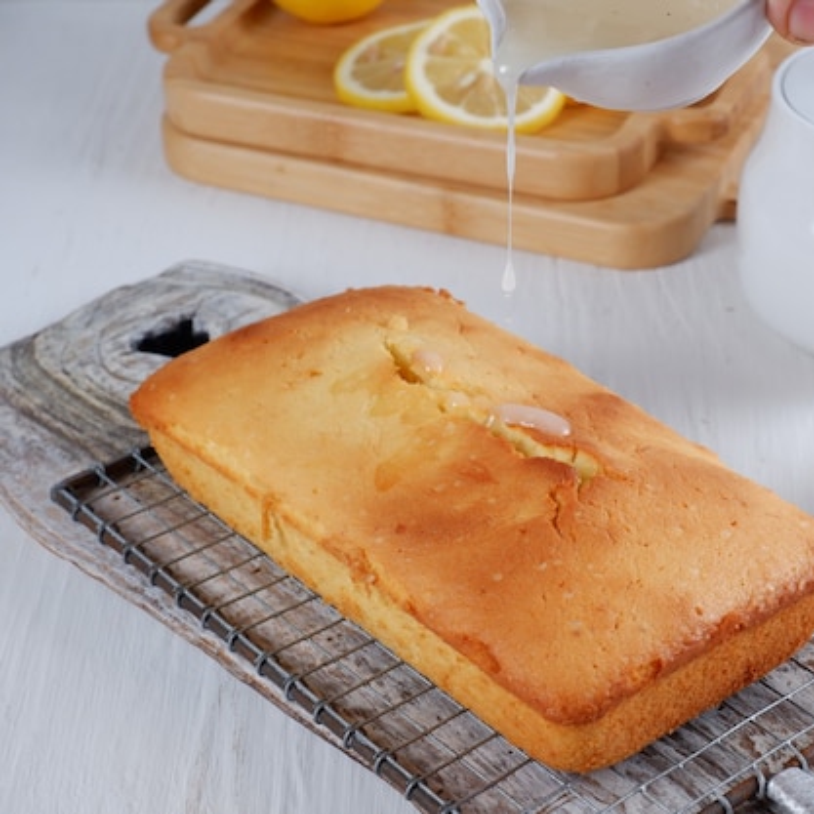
Prompt: How far back from the lens is the lemon slice at (377, 69), in cm?
Response: 110.4 centimetres

Prompt: how far the lemon slice at (377, 69) from the lemon pound cake at (494, 516)
Use cm.
Response: 37.0 centimetres

Prompt: Estimate the camera's range to the surface at (43, 73). Use cm.
Response: 119.7 centimetres

Prompt: I'd like to know which is nearer the camera: the lemon pound cake or the surface at (14, 209).
Response: The lemon pound cake

